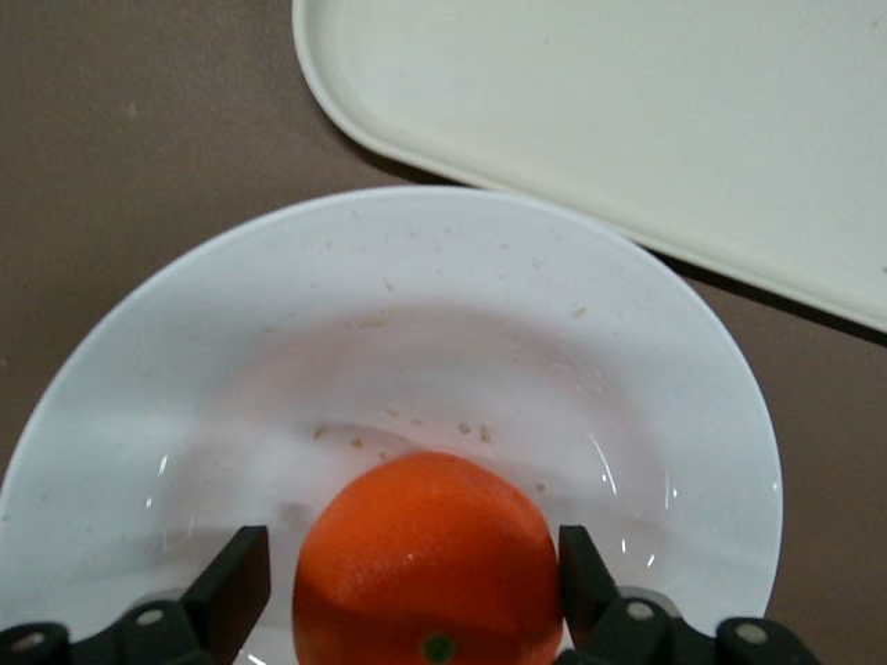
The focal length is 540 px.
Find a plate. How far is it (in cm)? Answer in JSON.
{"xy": [355, 329], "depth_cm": 16.0}
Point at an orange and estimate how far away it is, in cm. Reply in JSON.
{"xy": [426, 567], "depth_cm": 12.4}
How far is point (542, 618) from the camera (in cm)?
13.1
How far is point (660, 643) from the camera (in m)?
0.10
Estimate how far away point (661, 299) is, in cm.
14.7
